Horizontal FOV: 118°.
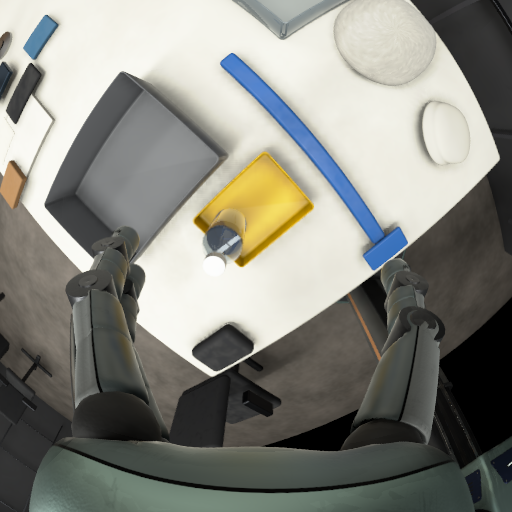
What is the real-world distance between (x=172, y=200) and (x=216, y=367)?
0.520 m

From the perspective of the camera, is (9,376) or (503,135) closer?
(503,135)

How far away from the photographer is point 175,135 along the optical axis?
493 mm

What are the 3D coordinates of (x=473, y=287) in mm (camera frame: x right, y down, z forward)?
(1825, 264, 1520)

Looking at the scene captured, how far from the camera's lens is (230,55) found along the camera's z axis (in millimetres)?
393

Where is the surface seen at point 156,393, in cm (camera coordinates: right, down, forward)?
(-100.8, 139.3, 212.4)

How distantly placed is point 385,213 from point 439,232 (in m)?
1.189

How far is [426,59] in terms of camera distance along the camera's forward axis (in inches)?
13.84

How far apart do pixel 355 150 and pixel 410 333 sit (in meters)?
0.534

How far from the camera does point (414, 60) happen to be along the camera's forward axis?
0.356m

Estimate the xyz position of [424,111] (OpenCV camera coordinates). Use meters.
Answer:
(0.394, -0.338, 0.421)

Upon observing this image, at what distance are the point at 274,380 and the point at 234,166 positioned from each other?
190.0 centimetres

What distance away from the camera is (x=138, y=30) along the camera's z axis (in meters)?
0.373

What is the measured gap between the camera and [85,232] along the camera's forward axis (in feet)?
1.664

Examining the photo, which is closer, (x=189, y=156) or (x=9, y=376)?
(x=189, y=156)

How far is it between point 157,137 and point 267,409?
1.273 metres

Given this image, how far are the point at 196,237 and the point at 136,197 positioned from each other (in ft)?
0.602

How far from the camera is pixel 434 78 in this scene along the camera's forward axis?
0.397 metres

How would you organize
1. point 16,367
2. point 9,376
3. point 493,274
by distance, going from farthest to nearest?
point 16,367
point 9,376
point 493,274

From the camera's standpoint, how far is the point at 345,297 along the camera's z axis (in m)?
1.259

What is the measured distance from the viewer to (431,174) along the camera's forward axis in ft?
1.663

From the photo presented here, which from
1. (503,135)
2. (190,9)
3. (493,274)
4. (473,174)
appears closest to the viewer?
(190,9)

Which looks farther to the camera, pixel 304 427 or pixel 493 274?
pixel 304 427
